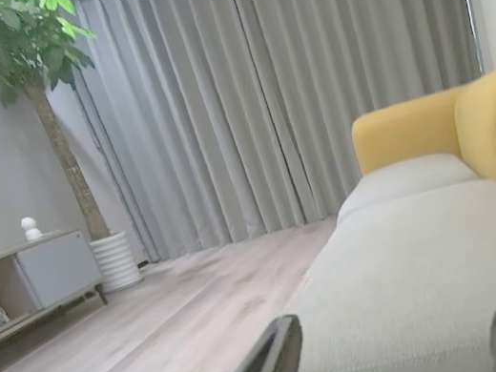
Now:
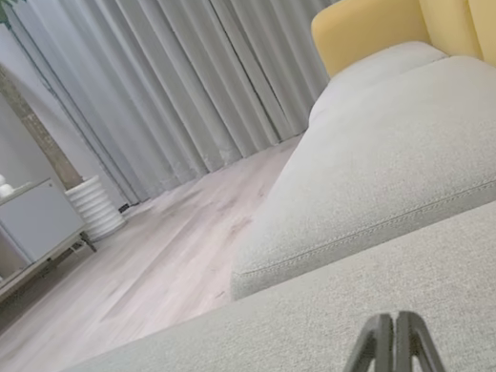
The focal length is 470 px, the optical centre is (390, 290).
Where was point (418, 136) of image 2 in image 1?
[448, 271]
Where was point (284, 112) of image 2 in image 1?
[313, 195]
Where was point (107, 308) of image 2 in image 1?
[105, 369]
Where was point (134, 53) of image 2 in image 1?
[183, 125]
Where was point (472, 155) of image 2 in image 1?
out of view
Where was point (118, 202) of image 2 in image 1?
[139, 258]
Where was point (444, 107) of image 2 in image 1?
[474, 240]
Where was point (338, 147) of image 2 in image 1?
[366, 263]
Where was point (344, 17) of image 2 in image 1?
[383, 124]
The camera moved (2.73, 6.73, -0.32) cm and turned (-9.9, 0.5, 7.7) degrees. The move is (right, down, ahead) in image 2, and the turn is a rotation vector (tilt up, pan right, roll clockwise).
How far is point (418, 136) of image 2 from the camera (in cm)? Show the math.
In image 1: (448, 271)
Lens distortion: small
Corrected for the turn = (448, 271) rotated by (9.9, -0.5, -7.7) degrees = (436, 181)
Shift in y = 181 − 136 = 45 px
Pixels from centre = 181 − 290 = -109 px
Depth = (focal length × move down − pixels from centre × move ahead) / shift = (470 × 6.73 − (-109) × (-0.32)) / 45 = (3163.1 − 34.88) / 45 = 3128.22 / 45 = 69.5 cm
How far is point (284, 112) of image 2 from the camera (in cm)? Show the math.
In image 1: (313, 195)
Lens distortion: small
Corrected for the turn = (313, 195) rotated by (9.9, -0.5, -7.7) degrees = (287, 119)
Shift in y = 119 − 112 = 7 px, too small to triangulate
Depth by eye ≈ 351.5 cm
